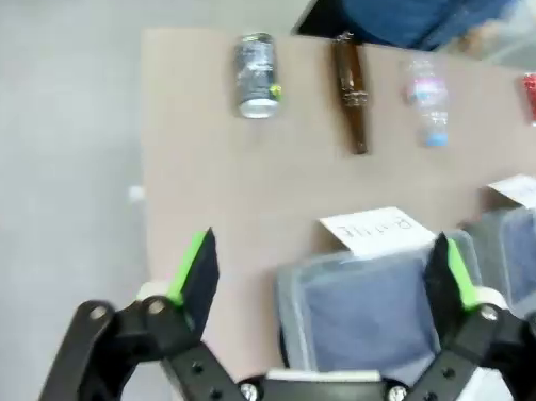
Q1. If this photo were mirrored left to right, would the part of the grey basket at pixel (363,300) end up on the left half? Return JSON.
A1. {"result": "yes"}

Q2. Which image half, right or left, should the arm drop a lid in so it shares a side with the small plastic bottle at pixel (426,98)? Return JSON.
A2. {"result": "right"}

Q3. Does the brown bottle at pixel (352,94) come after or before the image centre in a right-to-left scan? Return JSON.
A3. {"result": "before"}

